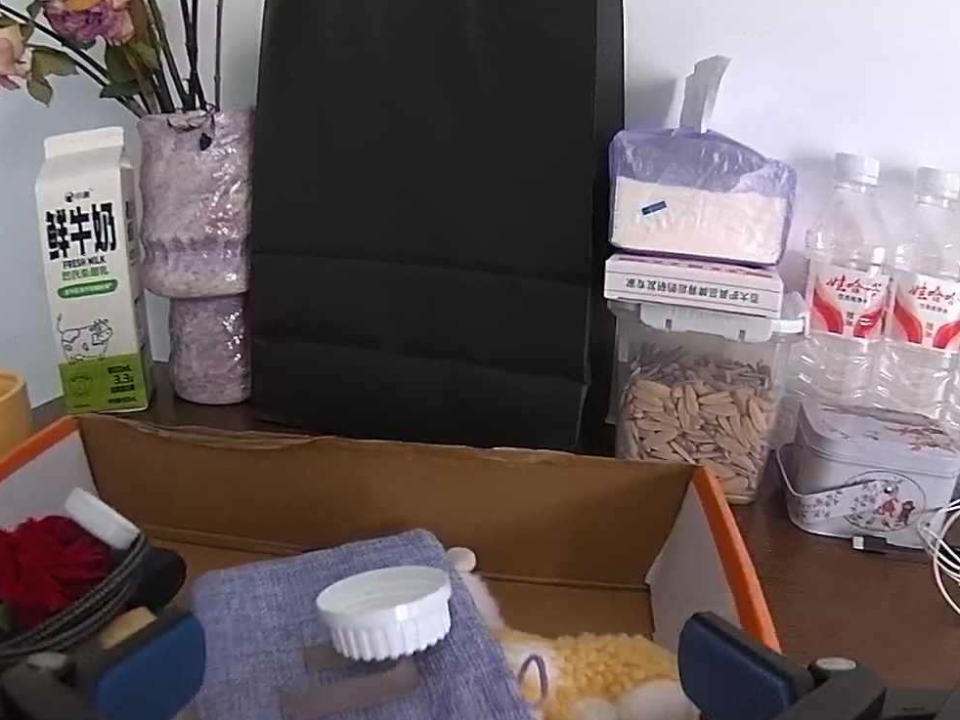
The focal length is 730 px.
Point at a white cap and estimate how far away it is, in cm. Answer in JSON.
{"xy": [382, 614], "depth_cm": 20.6}
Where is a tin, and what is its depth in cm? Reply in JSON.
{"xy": [874, 489], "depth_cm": 37.6}
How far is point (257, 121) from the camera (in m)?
0.479
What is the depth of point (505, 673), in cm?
19.9
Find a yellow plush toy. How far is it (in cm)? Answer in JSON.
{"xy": [615, 685], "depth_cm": 21.3}
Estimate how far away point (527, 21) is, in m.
0.383
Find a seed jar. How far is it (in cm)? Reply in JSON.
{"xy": [698, 416], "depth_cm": 42.2}
